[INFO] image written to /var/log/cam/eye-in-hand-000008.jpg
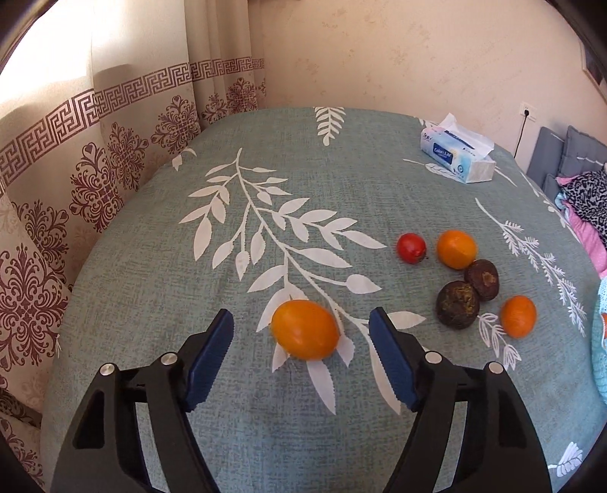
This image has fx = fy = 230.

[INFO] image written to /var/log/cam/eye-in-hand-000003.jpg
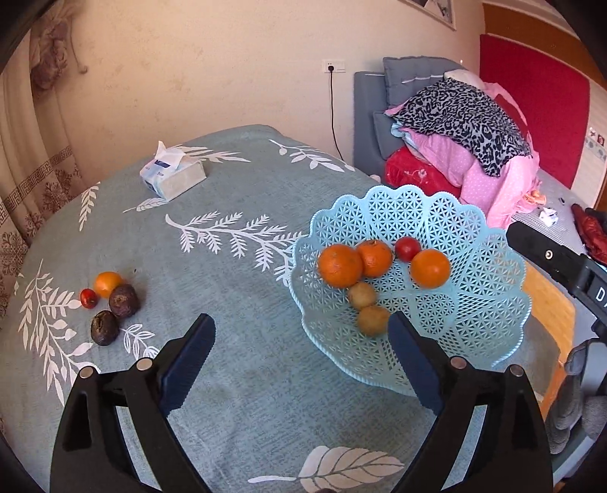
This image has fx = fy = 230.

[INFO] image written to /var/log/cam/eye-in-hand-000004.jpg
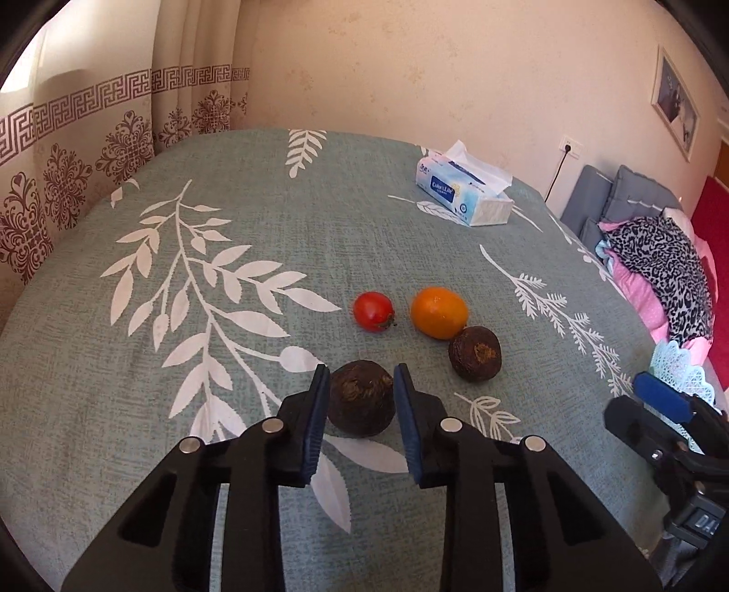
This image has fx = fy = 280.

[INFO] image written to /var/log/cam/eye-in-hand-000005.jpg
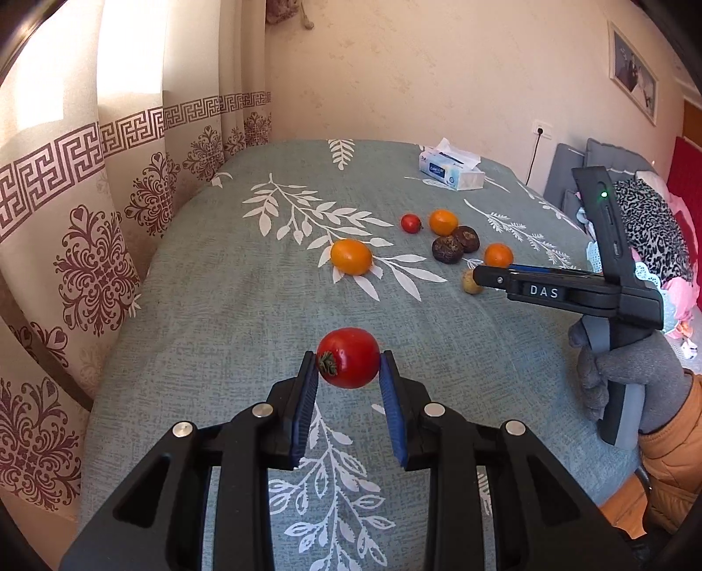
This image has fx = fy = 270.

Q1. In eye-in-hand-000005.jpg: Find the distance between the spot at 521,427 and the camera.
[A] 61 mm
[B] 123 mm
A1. [A] 61 mm

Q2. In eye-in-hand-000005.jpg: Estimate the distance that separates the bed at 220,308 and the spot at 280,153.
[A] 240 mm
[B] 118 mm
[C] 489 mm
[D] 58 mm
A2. [C] 489 mm

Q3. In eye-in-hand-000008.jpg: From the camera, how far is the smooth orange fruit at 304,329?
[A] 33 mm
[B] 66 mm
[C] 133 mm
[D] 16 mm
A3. [C] 133 mm

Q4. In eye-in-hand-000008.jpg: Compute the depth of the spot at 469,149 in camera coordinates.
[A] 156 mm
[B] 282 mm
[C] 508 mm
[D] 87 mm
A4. [B] 282 mm

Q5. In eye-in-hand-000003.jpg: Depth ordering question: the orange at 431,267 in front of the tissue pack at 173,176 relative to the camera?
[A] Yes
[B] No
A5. [A] Yes

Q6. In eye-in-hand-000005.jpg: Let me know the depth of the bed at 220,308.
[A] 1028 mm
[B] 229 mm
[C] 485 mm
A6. [B] 229 mm

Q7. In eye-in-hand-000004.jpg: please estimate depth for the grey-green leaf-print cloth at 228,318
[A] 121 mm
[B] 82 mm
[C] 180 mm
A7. [C] 180 mm

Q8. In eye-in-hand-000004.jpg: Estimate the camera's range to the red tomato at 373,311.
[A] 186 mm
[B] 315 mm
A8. [A] 186 mm

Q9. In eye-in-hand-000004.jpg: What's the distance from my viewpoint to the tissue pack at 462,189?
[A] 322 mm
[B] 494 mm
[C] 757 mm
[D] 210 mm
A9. [A] 322 mm

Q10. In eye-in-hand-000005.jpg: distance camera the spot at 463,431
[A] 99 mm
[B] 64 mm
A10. [B] 64 mm

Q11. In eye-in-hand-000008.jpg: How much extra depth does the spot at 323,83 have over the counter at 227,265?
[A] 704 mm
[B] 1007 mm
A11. [A] 704 mm

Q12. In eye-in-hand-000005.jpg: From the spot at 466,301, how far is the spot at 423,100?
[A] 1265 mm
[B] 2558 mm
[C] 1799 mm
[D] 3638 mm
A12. [A] 1265 mm

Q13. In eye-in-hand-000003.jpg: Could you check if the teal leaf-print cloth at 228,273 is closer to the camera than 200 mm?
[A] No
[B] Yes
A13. [A] No

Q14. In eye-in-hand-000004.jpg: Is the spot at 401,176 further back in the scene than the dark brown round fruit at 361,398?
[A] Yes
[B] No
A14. [A] Yes

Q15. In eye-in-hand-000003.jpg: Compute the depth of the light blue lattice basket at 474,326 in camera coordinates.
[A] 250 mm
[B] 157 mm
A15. [B] 157 mm

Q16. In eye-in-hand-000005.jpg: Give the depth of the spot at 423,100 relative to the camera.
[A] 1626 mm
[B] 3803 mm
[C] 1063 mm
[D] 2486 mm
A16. [C] 1063 mm

